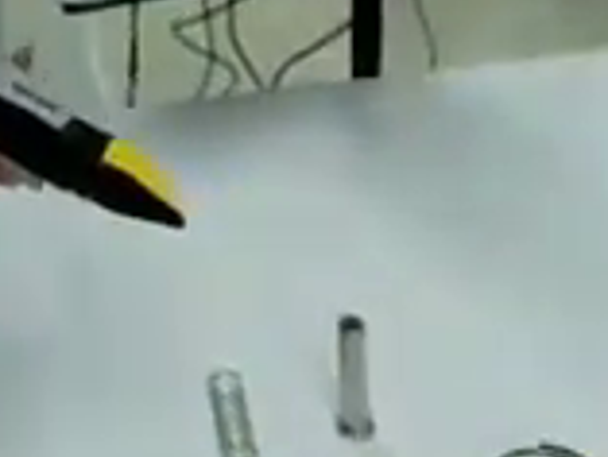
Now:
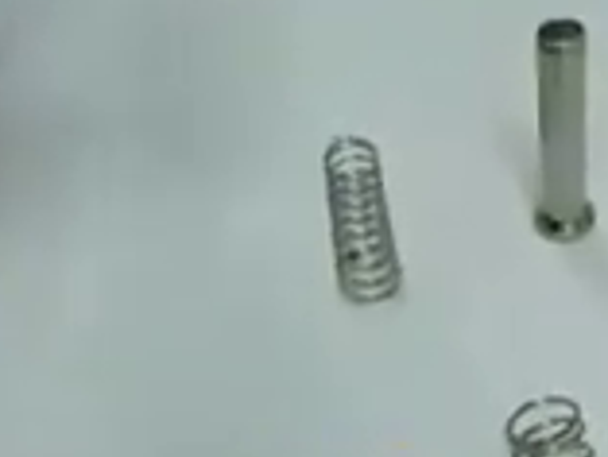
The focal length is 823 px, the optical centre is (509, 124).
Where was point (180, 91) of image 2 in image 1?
[102, 322]
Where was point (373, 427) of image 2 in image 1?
out of view
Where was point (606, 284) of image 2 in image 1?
out of view
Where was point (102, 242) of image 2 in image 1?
[66, 428]
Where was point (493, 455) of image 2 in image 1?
out of view
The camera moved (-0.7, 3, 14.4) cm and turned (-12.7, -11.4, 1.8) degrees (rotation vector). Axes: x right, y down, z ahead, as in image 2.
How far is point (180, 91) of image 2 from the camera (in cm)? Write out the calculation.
Same point in image 1: (102, 322)
Lens distortion: too large to triangulate
Depth ≈ 28.4 cm
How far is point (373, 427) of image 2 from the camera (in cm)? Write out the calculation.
Same point in image 1: out of view, so can't triangulate
Depth ≈ 16.1 cm
